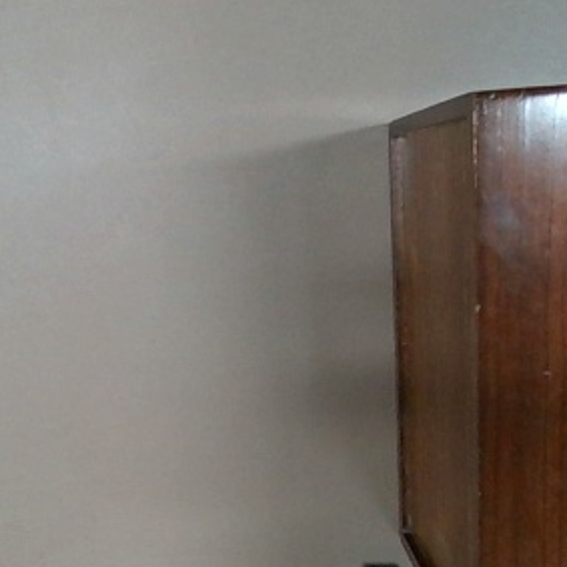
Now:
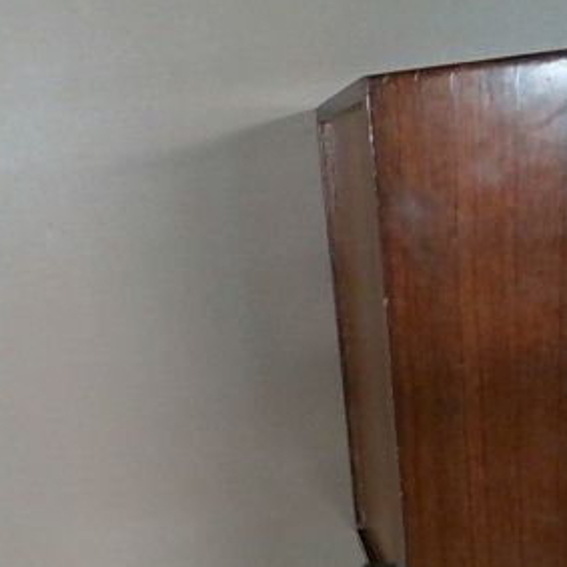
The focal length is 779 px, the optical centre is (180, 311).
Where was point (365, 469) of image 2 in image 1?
[423, 473]
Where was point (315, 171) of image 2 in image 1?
[384, 183]
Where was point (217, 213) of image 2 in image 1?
[286, 218]
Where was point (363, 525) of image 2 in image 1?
[409, 530]
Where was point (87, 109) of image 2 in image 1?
[166, 110]
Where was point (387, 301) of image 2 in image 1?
[479, 307]
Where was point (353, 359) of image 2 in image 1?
[418, 366]
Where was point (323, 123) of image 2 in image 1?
[396, 137]
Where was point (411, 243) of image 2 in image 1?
[506, 253]
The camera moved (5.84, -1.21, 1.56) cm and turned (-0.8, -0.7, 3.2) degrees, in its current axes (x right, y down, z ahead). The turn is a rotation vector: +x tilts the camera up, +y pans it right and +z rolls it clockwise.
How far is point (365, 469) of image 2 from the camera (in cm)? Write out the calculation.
Same point in image 1: (423, 473)
Lens distortion: small
With the camera's turn undone = (423, 473) rotated by (0.8, 0.7, -3.2) degrees = (441, 448)
Shift in x = 441 - 365 = 76 px
Pixels from centre = 441 - 180 = 261 px
Depth = (focal length * move right - pixels from centre * move ahead) / shift = (779 * 5.84 - 261 * 1.56) / 76 = (4549.36 - 407.16) / 76 = 4142.2 / 76 = 54.5 cm
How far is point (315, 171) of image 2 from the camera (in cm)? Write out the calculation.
Same point in image 1: (384, 183)
Lens distortion: small
With the camera's turn undone = (384, 183) rotated by (0.8, 0.7, -3.2) degrees = (387, 160)
Shift in x = 387 - 315 = 72 px
Pixels from centre = 387 - 180 = 207 px
Depth = (focal length * move right - pixels from centre * move ahead) / shift = (779 * 5.84 - 207 * 1.56) / 72 = (4549.36 - 322.92) / 72 = 4226.44 / 72 = 58.7 cm
